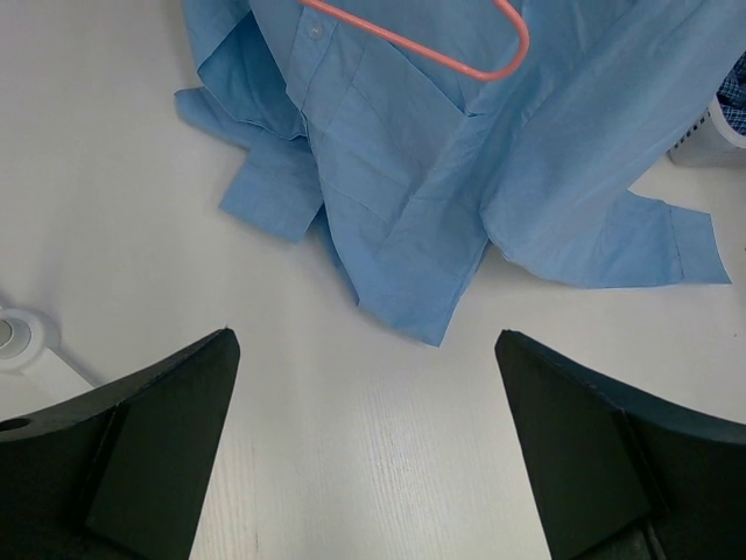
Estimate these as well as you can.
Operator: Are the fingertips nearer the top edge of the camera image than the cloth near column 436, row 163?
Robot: No.
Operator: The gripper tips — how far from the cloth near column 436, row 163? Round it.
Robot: About 0.23 meters.
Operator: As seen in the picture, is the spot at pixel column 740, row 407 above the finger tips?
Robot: No.
